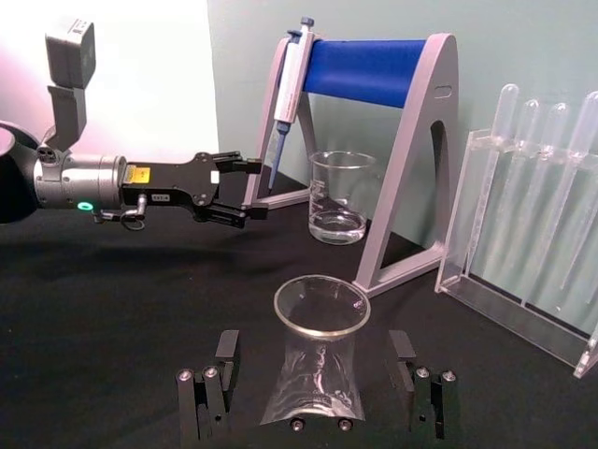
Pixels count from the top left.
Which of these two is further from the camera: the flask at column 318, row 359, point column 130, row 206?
point column 130, row 206
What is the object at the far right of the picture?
It is a clear rack holding several transparent tubes.
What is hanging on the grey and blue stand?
A pipette is hanging on the stand.
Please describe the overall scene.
The scene shows a laboratory-style setup on a black surface, with clear glassware, a grey and blue stand holding a pipette, and a rack of transparent tubes. A robotic arm with a black gripper reaches in from the left, while the fingers of another gripper are visible at the bottom. The background consists of a pale greenish wall with a bright white area on the left.
